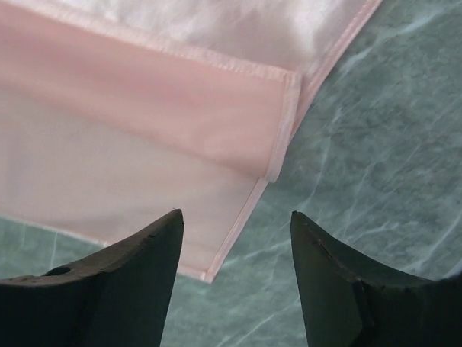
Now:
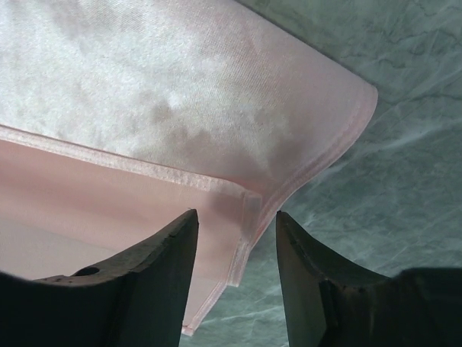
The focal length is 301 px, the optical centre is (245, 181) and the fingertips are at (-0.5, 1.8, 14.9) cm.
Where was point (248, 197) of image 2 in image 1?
[289, 80]
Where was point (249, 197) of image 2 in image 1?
[290, 79]
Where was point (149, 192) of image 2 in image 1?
[198, 76]
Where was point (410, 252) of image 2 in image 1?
[422, 151]
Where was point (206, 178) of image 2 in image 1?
[251, 63]
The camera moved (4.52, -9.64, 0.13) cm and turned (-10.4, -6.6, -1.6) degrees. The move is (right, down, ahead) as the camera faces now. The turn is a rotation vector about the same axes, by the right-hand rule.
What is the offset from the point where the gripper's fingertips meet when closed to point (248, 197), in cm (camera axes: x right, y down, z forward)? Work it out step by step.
Same point in image 1: (289, 80)
Lens distortion: small
Corrected for the turn = (289, 80) rotated by (10.4, 6.6, 1.6) degrees = (335, 13)
Parallax in y = 13 − 197 = -184 px
Pixels from centre = 13 − 181 = -168 px
Depth = (focal length × move down − pixels from centre × move ahead) ÷ parallax = (301 × (-9.64) − (-168) × 0.13) ÷ (-184) = (-2901.64 − (-21.84)) ÷ (-184) = -2879.8 ÷ (-184) = 15.7 cm
Right of the camera = (x − centre x) × depth ÷ focal length = (248 − 245) × 15.7 ÷ 301 = 0.2 cm
Down from the camera = (y − centre y) × depth ÷ focal length = (197 − 181) × 15.7 ÷ 301 = 0.8 cm
From the fingertips = (right, down, depth) − fingertips = (0.2, 0.8, 15.7) − (-0.5, 1.8, 14.9) = (0.7, -1.0, 0.8) cm
Between the fingers? maybe
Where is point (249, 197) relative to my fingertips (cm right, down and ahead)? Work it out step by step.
Same point in image 1: (290, 79)
Lens distortion: small
Corrected for the turn = (290, 79) rotated by (10.4, 6.6, 1.6) degrees = (336, 12)
Parallax in y = 12 − 197 = -185 px
Pixels from centre = 12 − 181 = -169 px
Depth = (focal length × move down − pixels from centre × move ahead) ÷ parallax = (301 × (-9.64) − (-169) × 0.13) ÷ (-185) = (-2901.64 − (-21.97)) ÷ (-185) = -2879.67 ÷ (-185) = 15.6 cm
Right of the camera = (x − centre x) × depth ÷ focal length = (249 − 245) × 15.6 ÷ 301 = 0.2 cm
Down from the camera = (y − centre y) × depth ÷ focal length = (197 − 181) × 15.6 ÷ 301 = 0.8 cm
From the fingertips = (right, down, depth) − fingertips = (0.2, 0.8, 15.6) − (-0.5, 1.8, 14.9) = (0.7, -1.0, 0.7) cm
Between the fingers? maybe
